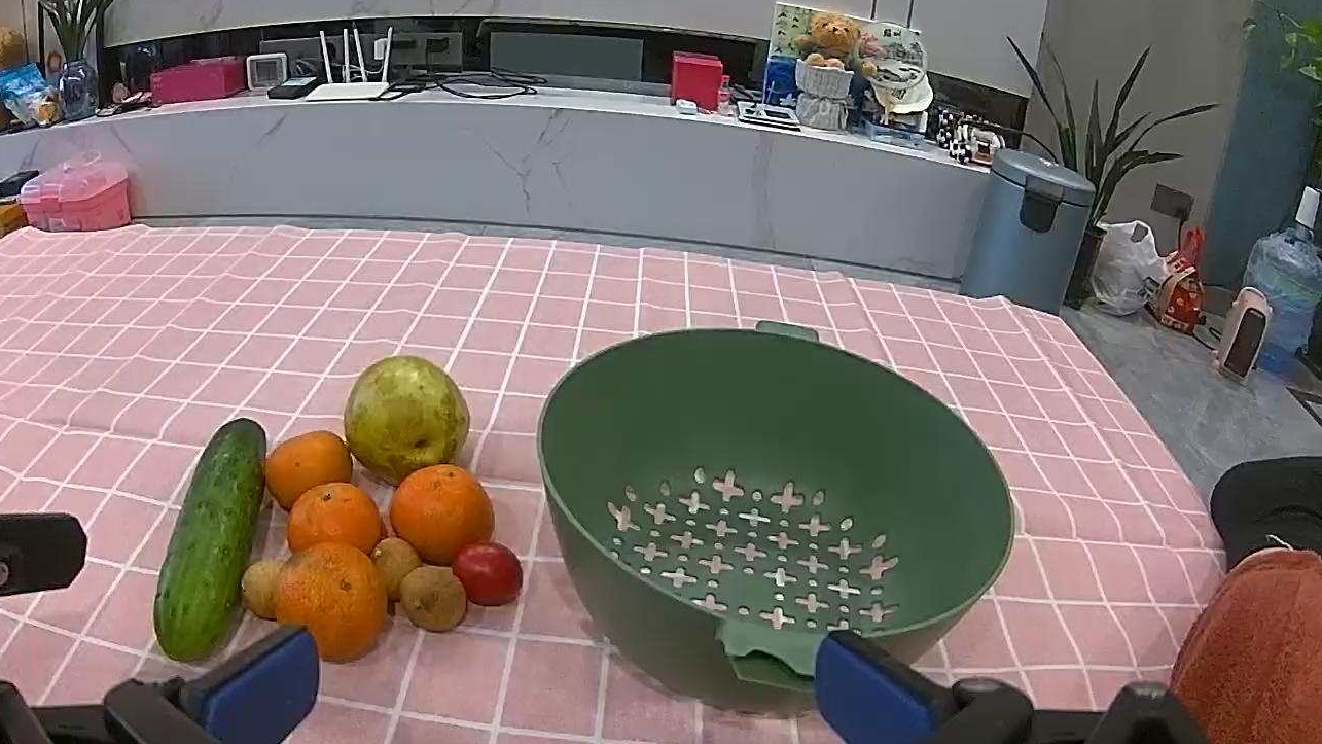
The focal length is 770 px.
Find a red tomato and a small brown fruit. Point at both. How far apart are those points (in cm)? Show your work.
Red tomato: pixel (492, 576), depth: about 32.1 cm
Small brown fruit: pixel (435, 600), depth: about 30.5 cm
Offset across the image: about 2.3 cm
Depth offset = 32.1 - 30.5 = 1.6 cm
Straight-line distance = sqrt(offset across the image^2 + depth offset^2) = sqrt(2.3^2 + 1.6^2) = 2.8 cm
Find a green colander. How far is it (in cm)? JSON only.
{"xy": [749, 493], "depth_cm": 39.6}
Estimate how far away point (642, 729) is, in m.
0.282
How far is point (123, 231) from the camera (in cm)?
69.5
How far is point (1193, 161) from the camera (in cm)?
161.1
